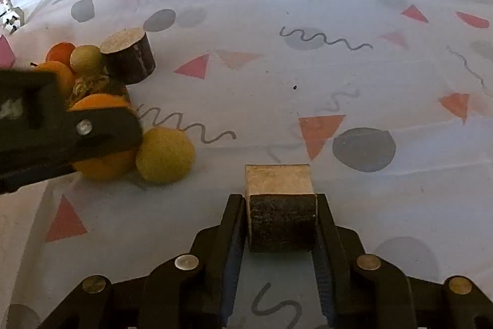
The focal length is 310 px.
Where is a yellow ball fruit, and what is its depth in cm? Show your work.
Location: (167, 154)
Edge pixels: (139, 147), (192, 165)
Apparent span = √((192 - 139)² + (165 - 147)²) = 56 px
Real span ≈ 2.5 cm
Distance = focal length × real span / apparent span = 310 × 2.5 / 56 = 13.8 cm
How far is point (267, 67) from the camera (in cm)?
19.2
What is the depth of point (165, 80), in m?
0.190
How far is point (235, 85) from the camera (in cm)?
18.2
